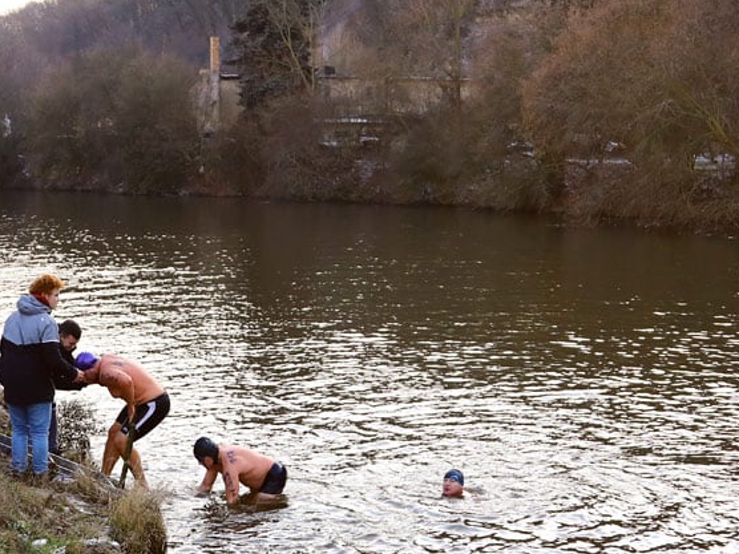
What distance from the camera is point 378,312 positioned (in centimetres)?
2617

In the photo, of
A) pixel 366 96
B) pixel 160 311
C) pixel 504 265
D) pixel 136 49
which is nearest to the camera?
pixel 160 311

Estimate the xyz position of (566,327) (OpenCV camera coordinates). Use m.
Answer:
(4.00, 1.08, 24.33)

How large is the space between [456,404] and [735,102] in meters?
29.4

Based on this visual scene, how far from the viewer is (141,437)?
1385 centimetres

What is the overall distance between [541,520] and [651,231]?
31814 mm

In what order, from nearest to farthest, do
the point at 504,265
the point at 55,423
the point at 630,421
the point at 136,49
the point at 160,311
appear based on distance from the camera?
the point at 55,423
the point at 630,421
the point at 160,311
the point at 504,265
the point at 136,49

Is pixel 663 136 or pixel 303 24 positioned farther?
pixel 303 24

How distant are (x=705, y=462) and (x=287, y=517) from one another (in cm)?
568

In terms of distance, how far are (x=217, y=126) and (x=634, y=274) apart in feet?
129

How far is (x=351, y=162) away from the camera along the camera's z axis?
59899 mm

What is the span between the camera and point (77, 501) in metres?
10.8

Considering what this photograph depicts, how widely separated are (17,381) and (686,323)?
17.3 m

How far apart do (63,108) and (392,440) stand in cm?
5982

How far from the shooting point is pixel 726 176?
43.7 m

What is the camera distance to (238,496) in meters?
12.0

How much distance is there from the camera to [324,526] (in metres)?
11.5

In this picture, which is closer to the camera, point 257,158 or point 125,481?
point 125,481

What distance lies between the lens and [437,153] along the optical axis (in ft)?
181

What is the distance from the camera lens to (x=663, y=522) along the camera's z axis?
1231cm

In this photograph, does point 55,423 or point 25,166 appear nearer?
point 55,423

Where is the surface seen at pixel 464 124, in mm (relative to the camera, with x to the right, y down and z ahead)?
(4195, -6951, 54081)

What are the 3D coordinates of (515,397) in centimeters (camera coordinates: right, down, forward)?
(220, 189, 1803)
